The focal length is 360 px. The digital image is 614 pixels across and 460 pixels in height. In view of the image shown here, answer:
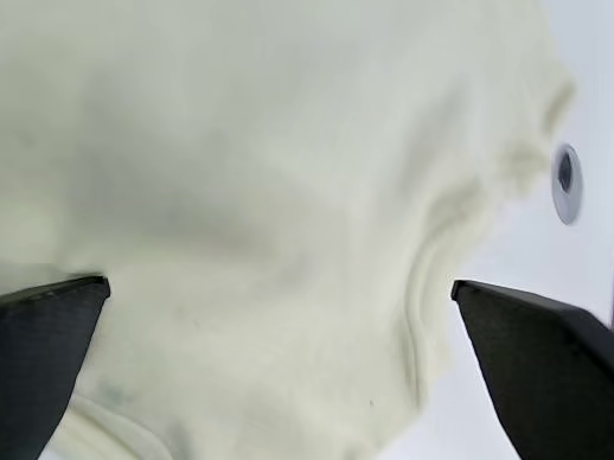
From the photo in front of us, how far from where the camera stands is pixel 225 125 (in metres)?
0.111

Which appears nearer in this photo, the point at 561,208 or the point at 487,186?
the point at 487,186

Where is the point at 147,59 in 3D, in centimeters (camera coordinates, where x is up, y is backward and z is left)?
(4.5, -9.8, 4.2)

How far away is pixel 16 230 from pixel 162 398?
0.191ft

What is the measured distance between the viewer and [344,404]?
0.477 ft

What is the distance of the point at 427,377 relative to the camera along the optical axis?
17.8cm

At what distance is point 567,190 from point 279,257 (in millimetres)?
271

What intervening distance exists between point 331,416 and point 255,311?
60 millimetres

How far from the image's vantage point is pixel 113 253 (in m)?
0.093

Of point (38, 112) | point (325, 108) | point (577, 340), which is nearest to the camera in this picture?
point (577, 340)

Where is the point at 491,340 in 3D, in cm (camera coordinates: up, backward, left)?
(-2.6, -8.4, -4.2)

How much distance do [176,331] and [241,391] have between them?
0.032 meters

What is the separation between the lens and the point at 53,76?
8.5 cm

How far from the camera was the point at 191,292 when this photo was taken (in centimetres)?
10.5

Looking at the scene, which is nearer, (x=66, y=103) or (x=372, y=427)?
(x=66, y=103)

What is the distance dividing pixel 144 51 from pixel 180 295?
6.7 centimetres

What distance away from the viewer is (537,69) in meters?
0.258

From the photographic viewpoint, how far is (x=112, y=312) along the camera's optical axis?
3.64 inches

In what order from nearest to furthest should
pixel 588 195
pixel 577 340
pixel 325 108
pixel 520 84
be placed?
pixel 577 340, pixel 325 108, pixel 520 84, pixel 588 195

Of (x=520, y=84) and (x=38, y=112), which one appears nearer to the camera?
(x=38, y=112)

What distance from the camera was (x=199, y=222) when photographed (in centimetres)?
10.6

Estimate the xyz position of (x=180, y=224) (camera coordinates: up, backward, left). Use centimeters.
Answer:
(0.2, -10.3, 3.7)

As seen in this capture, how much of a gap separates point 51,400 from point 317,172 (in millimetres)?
102
